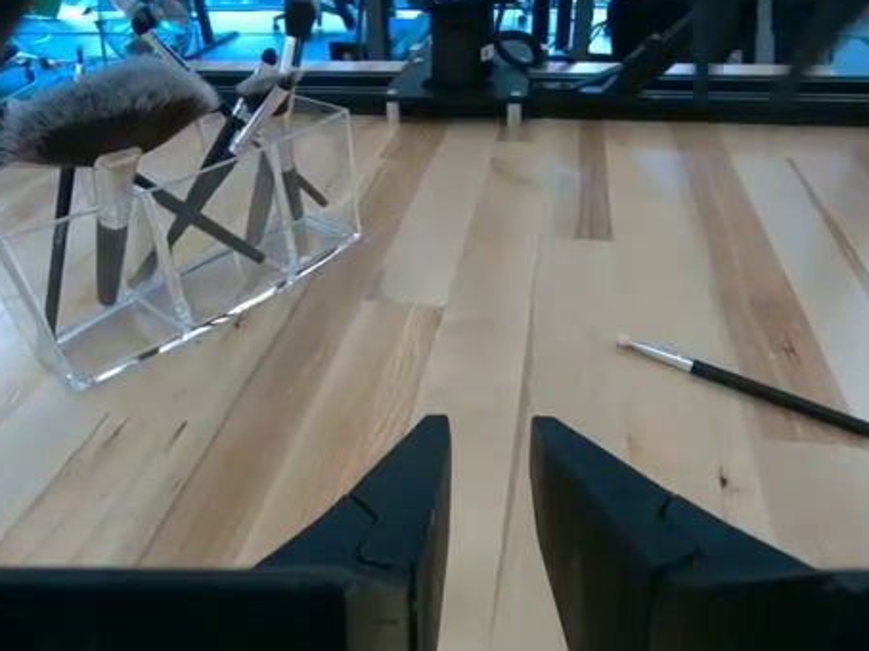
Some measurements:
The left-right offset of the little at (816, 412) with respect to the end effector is 144 millimetres right.
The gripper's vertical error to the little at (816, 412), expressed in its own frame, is 58 millimetres down.
